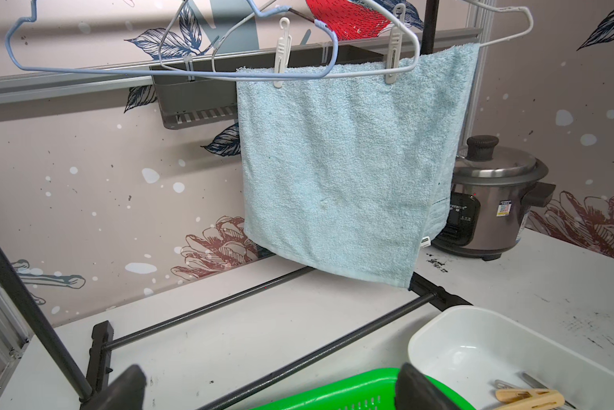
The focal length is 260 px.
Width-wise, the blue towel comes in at 30 centimetres.
